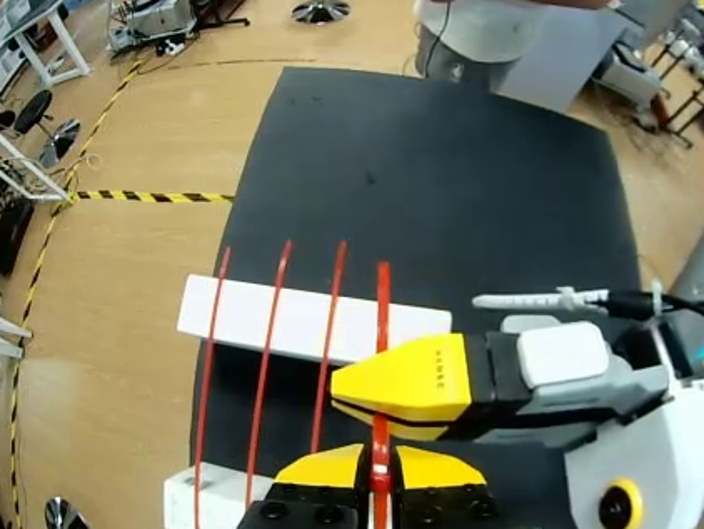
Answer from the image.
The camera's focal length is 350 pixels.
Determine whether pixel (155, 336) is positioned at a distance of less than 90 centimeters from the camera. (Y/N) N.
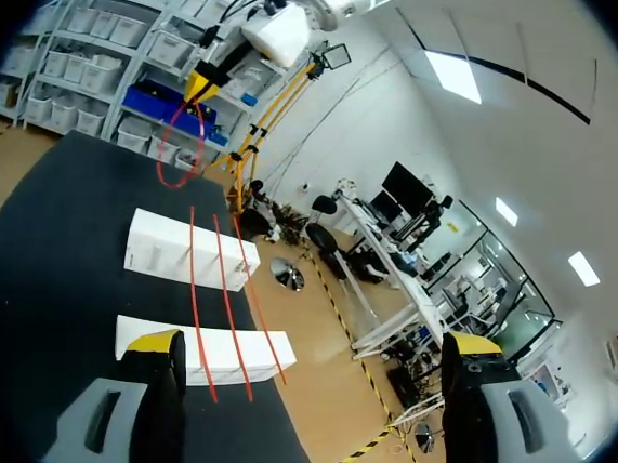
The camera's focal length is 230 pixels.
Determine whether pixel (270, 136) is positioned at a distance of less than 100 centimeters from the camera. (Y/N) N.
